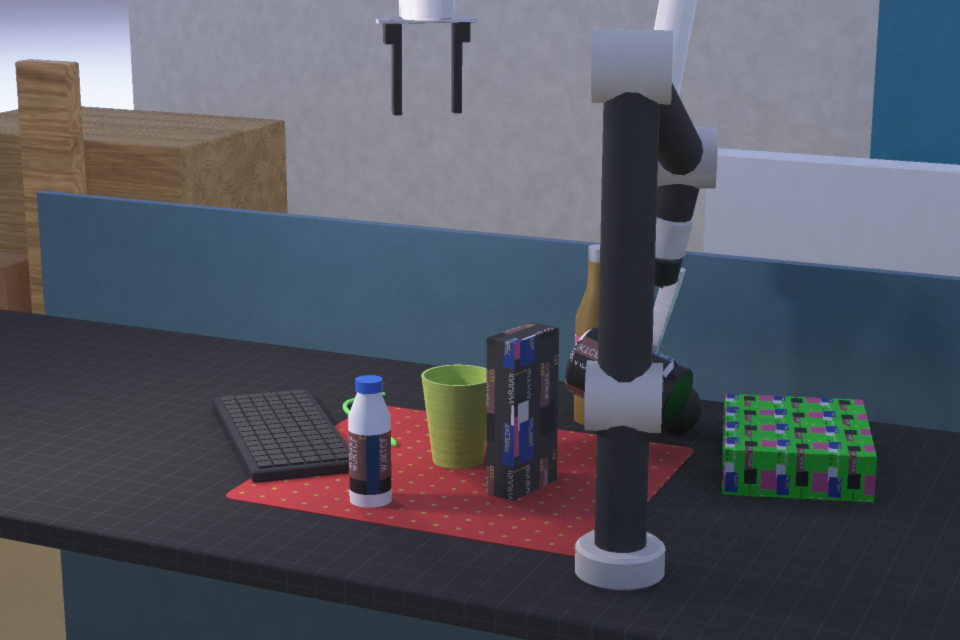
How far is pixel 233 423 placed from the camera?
2.167 meters

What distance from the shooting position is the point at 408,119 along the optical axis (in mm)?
6415

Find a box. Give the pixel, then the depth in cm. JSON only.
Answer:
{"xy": [797, 448], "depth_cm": 195.7}

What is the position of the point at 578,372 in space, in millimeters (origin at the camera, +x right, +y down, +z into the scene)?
(119, 64, 2069)

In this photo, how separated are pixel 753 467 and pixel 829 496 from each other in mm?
92

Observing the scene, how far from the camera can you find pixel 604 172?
163.9 centimetres

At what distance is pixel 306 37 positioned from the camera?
664.2 cm

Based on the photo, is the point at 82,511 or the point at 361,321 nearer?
the point at 82,511

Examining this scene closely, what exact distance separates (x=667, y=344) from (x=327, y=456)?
677 millimetres

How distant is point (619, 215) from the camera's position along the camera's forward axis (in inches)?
64.32

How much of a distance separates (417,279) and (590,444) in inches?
24.40

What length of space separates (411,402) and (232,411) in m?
0.248

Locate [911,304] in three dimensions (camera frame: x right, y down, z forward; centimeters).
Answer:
(59.6, -2.1, 235.9)

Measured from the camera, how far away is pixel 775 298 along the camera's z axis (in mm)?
2436

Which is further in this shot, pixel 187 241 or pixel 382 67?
pixel 382 67

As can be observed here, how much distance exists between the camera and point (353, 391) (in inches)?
92.56

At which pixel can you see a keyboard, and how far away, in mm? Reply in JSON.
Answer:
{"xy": [282, 435], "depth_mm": 2113}

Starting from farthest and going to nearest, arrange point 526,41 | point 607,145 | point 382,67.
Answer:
point 382,67
point 526,41
point 607,145

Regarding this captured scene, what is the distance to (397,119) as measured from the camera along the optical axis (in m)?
6.448
